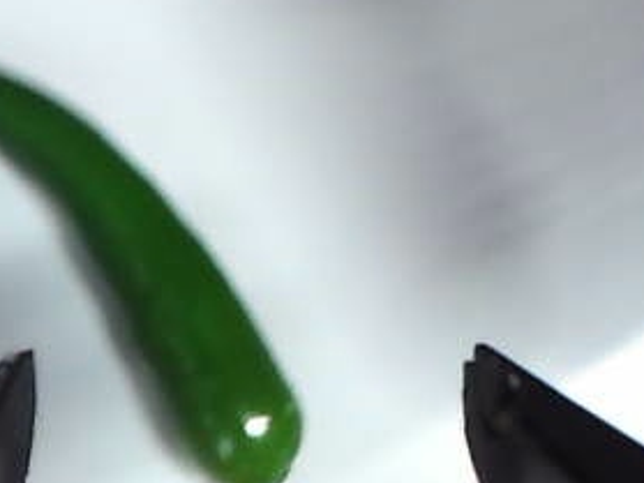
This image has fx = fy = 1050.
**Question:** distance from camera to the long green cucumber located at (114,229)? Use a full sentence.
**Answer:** The distance between the lens and the long green cucumber located at (114,229) is 26.7 cm.

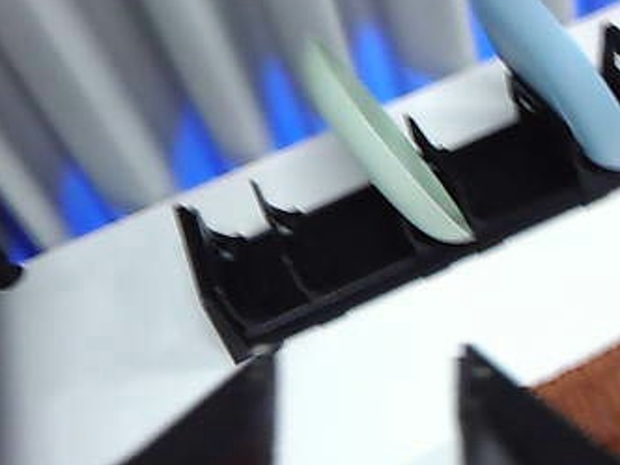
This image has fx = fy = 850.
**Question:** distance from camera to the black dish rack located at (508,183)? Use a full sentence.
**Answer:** The distance between the lens and the black dish rack located at (508,183) is 69.7 cm.

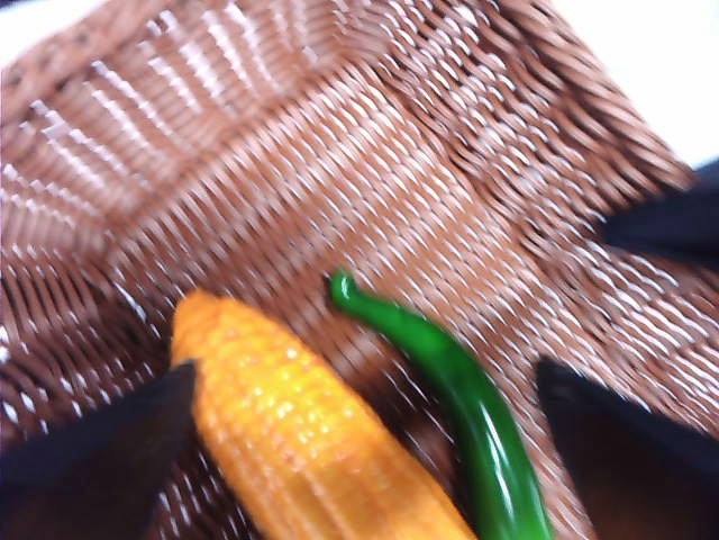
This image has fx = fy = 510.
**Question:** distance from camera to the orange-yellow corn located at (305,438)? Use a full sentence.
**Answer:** The distance between the lens and the orange-yellow corn located at (305,438) is 12.3 cm.

